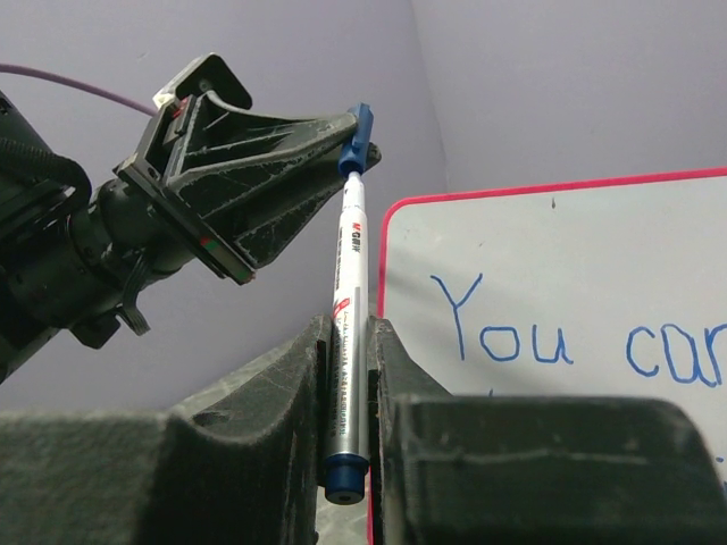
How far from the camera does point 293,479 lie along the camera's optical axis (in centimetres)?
7.8

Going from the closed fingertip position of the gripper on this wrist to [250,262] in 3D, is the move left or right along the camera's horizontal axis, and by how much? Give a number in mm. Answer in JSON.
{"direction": "left", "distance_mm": 51}

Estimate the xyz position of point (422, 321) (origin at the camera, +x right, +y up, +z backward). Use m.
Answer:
(0.047, -0.040, -0.398)

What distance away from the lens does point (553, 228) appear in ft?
1.180

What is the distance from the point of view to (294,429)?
80 mm

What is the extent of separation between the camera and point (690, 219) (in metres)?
0.318

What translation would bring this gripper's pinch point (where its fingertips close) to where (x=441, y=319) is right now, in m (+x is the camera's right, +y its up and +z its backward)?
(0.065, -0.019, -0.242)

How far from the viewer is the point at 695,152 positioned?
1.859 feet

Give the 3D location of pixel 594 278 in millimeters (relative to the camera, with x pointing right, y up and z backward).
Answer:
(162, -4, -341)

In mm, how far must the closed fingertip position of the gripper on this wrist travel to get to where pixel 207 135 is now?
154

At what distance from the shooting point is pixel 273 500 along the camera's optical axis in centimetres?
6.3

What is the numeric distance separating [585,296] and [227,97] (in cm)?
27.6

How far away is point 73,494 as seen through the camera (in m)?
0.032

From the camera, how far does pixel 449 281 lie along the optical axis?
39.3cm

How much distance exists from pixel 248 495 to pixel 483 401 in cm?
3.2

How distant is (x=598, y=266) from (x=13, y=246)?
36.0 cm

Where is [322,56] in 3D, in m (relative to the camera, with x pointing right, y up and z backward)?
(-0.064, 0.338, -0.767)

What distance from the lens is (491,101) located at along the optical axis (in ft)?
2.589

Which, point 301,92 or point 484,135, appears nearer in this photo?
point 301,92

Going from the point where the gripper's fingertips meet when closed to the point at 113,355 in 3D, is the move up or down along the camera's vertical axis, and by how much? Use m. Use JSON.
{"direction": "down", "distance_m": 0.097}

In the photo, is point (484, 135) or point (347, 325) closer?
point (347, 325)

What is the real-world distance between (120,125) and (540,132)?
58.6cm

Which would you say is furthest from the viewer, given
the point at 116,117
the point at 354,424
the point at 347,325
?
the point at 116,117

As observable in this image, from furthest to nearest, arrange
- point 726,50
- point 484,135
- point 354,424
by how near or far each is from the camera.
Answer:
point 484,135, point 726,50, point 354,424

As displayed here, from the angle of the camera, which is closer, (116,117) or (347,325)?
(347,325)

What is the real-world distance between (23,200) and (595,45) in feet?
2.105

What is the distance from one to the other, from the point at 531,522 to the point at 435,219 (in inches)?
15.13
